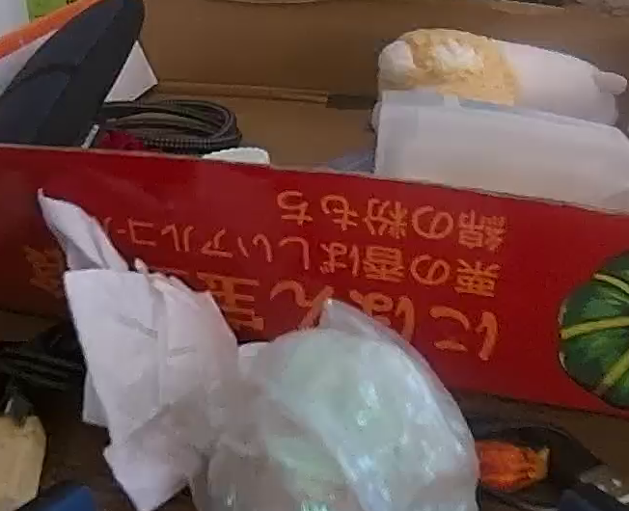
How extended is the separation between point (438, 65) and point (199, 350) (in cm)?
17.6

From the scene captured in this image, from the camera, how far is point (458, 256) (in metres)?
0.185

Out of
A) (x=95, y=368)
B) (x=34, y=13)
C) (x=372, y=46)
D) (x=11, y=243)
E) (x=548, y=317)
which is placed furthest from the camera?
(x=34, y=13)

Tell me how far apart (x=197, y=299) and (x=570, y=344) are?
106mm

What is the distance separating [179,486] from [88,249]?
2.75 inches

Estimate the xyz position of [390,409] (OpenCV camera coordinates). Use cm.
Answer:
(1.5, 3.0, 13.9)

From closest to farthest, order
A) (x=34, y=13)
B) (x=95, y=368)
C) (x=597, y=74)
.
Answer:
(x=95, y=368), (x=597, y=74), (x=34, y=13)

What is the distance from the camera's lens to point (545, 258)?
178 mm

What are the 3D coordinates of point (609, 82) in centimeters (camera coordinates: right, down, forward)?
(14.0, -8.5, 31.7)

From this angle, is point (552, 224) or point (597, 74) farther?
point (597, 74)

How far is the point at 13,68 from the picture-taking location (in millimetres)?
324

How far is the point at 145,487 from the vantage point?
17.2 centimetres

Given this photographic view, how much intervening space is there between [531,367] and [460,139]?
0.074 m

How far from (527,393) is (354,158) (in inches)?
6.41

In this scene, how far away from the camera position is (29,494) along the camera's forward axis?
175 millimetres

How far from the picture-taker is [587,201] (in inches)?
8.29

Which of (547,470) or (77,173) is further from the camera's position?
(77,173)

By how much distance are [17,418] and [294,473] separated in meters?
0.098

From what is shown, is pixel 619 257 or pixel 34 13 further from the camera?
pixel 34 13

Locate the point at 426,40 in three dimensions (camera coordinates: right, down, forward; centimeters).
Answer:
(4.9, -9.7, 30.8)

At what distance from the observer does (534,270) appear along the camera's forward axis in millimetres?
180

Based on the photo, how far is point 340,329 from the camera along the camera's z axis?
6.14 inches

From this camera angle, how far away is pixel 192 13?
410mm
